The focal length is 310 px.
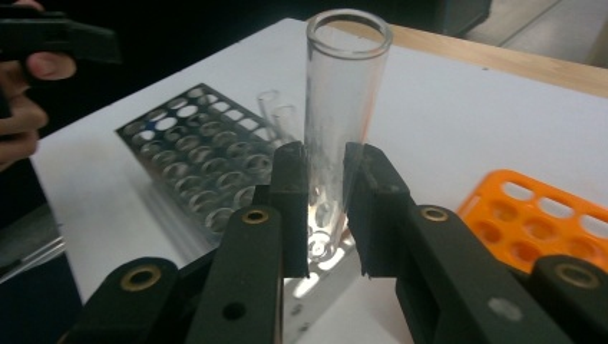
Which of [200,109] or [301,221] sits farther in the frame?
[200,109]

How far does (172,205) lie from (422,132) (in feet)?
0.895

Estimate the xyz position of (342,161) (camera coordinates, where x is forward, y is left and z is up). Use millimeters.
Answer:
(78, -10, 3)

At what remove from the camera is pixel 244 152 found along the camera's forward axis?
243 millimetres

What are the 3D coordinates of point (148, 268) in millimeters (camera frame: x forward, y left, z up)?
(60, 30, -19)

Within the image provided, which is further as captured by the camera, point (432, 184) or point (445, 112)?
point (445, 112)

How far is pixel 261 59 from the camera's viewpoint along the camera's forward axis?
0.519 m

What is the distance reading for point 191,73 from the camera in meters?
0.523

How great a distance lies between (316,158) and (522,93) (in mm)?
379

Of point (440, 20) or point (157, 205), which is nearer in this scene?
point (157, 205)

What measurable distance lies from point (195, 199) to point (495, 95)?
1.137 ft

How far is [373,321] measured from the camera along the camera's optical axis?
0.695ft

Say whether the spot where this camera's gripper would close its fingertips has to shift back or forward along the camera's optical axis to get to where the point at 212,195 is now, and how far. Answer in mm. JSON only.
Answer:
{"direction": "forward", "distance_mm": 105}

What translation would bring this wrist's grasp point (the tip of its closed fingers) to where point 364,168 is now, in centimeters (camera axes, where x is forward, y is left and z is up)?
(-2.7, -0.8, 0.7)

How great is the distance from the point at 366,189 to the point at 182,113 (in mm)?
262

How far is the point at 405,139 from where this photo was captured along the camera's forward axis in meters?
0.331

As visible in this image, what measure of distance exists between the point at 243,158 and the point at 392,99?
0.227 meters

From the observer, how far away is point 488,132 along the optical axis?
1.047 ft

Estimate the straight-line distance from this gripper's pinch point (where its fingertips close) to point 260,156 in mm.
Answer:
132

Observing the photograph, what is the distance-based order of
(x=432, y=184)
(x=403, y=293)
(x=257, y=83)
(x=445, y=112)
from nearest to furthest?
1. (x=403, y=293)
2. (x=432, y=184)
3. (x=445, y=112)
4. (x=257, y=83)

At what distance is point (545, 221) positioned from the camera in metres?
0.191

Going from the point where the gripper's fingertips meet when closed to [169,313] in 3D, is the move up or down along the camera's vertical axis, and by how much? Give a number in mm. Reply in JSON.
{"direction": "down", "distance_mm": 19}

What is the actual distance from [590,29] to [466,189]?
212.2 centimetres

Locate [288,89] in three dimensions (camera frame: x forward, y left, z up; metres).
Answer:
(0.438, 0.021, 0.116)

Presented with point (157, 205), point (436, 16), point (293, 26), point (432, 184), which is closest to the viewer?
point (432, 184)

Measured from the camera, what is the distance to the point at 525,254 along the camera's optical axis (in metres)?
0.181

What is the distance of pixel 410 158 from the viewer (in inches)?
12.25
